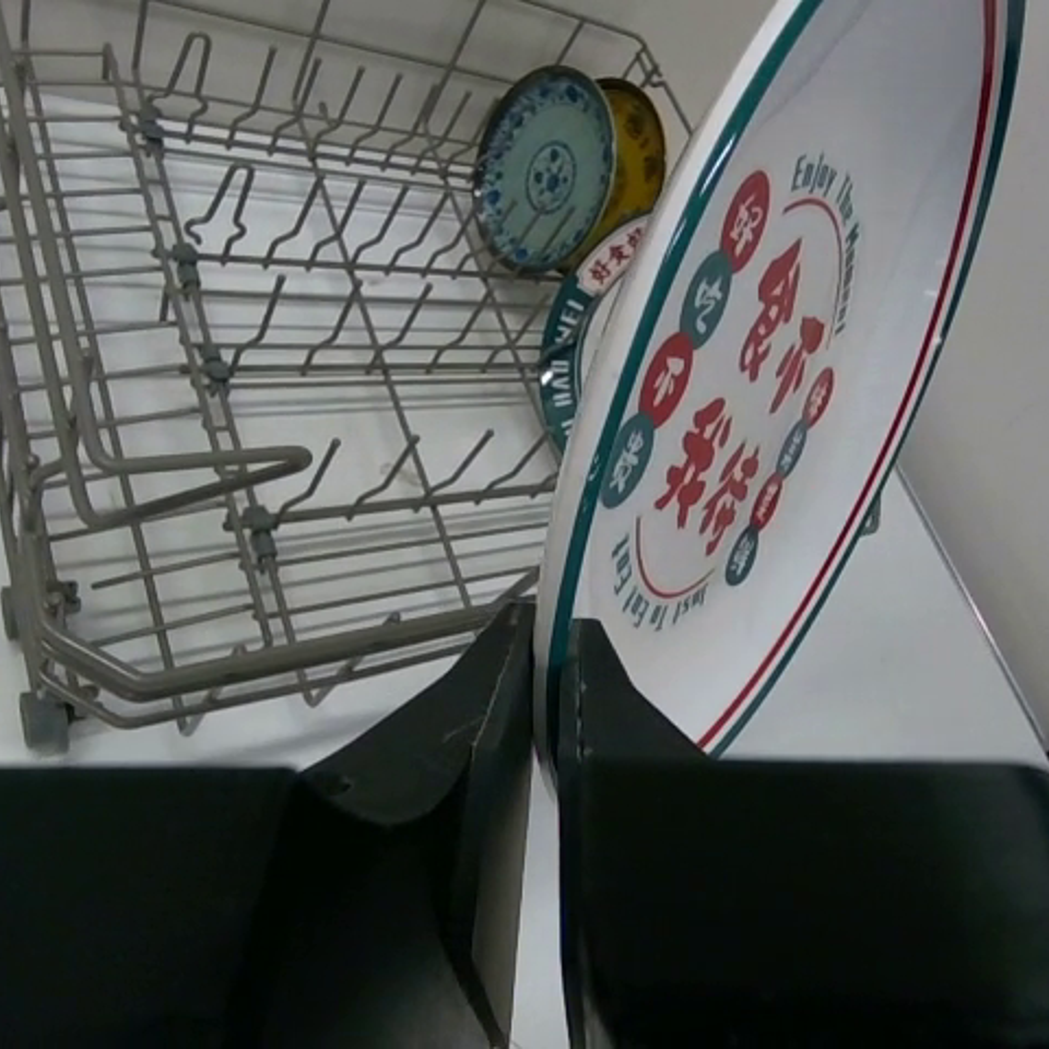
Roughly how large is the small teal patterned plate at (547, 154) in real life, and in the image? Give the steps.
Real span ≈ 14.3 cm
Edges: (527, 269), (563, 69)
Span in the image = √((563 - 527)² + (269 - 69)²) = 203 px
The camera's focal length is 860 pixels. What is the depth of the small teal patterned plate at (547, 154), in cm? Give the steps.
Distance from the camera = focal length · real span / span in the image = 860 · 14.3 / 203 = 60.6 cm
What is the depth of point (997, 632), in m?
0.873
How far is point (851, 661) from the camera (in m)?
0.722
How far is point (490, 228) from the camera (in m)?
0.682
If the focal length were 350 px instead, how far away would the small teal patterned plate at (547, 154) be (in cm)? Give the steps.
Distance from the camera = focal length · real span / span in the image = 350 · 14.3 / 203 = 24.7 cm
